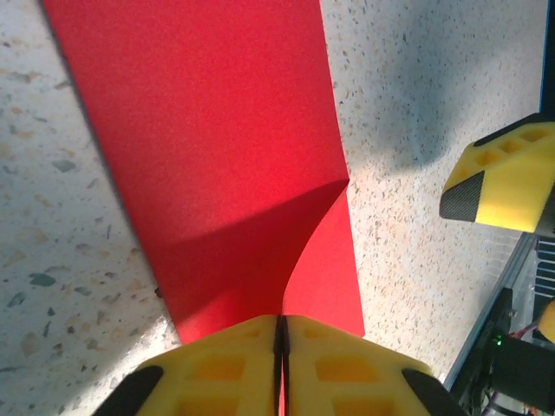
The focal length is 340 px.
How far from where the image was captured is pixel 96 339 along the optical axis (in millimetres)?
86

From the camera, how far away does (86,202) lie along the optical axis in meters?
0.080

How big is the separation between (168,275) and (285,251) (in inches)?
1.89

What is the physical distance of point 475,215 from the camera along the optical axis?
167mm

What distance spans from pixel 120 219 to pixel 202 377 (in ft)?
0.148

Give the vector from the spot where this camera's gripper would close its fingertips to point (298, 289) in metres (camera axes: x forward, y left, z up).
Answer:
(0.047, -0.008, 0.000)

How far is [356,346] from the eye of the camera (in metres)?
0.071

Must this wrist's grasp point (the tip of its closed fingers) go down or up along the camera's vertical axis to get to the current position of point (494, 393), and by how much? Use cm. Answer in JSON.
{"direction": "down", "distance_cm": 17.4}

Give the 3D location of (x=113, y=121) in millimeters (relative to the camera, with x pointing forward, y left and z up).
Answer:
(82, 40, 21)

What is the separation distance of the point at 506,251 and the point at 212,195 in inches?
17.73

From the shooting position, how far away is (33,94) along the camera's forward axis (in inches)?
2.78

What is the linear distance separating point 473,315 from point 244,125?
0.355m

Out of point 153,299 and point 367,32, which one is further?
point 367,32

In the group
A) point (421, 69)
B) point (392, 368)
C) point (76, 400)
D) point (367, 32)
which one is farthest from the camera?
point (421, 69)

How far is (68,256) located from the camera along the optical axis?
0.260 feet

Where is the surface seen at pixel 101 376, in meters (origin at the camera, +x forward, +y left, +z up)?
(0.088, 0.046, -0.045)

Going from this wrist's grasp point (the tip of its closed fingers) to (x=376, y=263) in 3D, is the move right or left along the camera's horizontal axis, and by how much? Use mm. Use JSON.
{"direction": "right", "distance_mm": 54}

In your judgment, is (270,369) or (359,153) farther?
(359,153)

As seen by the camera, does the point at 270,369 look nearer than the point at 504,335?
Yes

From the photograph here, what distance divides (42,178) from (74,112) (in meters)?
0.016

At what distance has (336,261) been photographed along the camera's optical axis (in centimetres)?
15.7

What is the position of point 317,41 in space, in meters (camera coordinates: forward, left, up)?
(0.130, -0.016, 0.064)

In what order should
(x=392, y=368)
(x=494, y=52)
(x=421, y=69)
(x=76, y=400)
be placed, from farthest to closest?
1. (x=494, y=52)
2. (x=421, y=69)
3. (x=76, y=400)
4. (x=392, y=368)

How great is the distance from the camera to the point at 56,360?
0.263 feet

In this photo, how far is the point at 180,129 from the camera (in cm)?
9.5

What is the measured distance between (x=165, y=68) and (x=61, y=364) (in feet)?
0.258

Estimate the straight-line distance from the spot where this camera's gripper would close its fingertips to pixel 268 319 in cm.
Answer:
1.2
